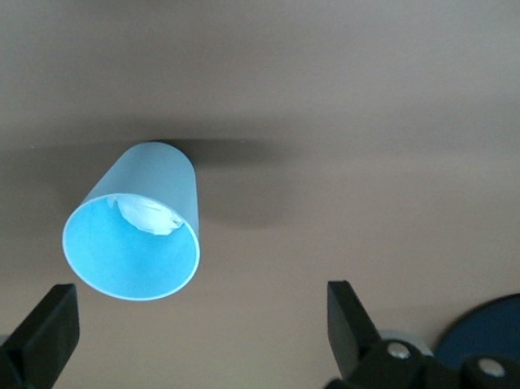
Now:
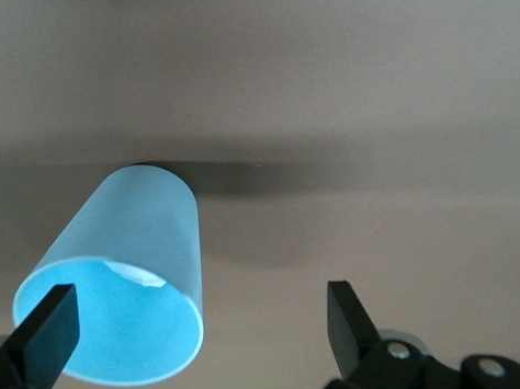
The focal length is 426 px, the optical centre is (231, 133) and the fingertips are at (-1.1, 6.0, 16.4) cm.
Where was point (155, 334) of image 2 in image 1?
[162, 267]
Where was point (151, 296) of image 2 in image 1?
[160, 241]
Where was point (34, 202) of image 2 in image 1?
[66, 174]
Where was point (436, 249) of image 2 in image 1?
[394, 207]
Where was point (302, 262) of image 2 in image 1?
[284, 220]
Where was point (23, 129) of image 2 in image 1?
[59, 116]
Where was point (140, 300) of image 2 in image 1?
[152, 244]
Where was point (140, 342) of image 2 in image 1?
[151, 272]
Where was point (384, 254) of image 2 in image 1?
[352, 212]
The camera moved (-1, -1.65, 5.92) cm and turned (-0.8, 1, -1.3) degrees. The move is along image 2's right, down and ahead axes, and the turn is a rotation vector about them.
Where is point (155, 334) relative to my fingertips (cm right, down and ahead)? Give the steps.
Match in image 1: (162, 267)
Lens distortion: small
With the camera's turn undone = (162, 267) rotated by (0.8, -1, 1.3) degrees = (152, 259)
Shift in y = 259 - 334 = -75 px
Pixels from centre = 259 - 133 = 126 px
Depth = (focal length × move down - pixels from centre × move ahead) / shift = (426 × (-1.65) - 126 × 5.92) / (-75) = (-702.9 - 745.92) / (-75) = -1448.82 / (-75) = 19.3 cm
Right of the camera = (x - centre x) × depth / focal length = (155 - 231) × 19.3 / 426 = -3.4 cm
Down from the camera = (y - centre y) × depth / focal length = (334 - 133) × 19.3 / 426 = 9.1 cm
Offset = (right, down, depth) - fingertips = (-3.4, 9.1, 19.3) - (-1.1, 6.0, 16.4) = (-2.3, 3.1, 2.9) cm
If I closed now, would that point be between the fingertips? no
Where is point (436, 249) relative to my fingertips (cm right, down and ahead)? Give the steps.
Match in image 1: (394, 207)
Lens distortion: small
With the camera's turn undone = (394, 207) rotated by (0.8, -1, 1.3) degrees = (384, 204)
Shift in x = 384 - 436 = -52 px
Pixels from centre = 384 - 231 = 153 px
Depth = (focal length × move right - pixels from centre × move ahead) / shift = (426 × (-1) - 153 × 5.92) / (-52) = (-426 - 905.76) / (-52) = -1331.76 / (-52) = 25.6 cm
Right of the camera ≈ 12.4 cm
Down from the camera ≈ 7.1 cm
Offset = (right, down, depth) - fingertips = (12.4, 7.1, 25.6) - (-1.1, 6.0, 16.4) = (13.5, 1.1, 9.2) cm
If I closed now, would that point be between the fingertips? no
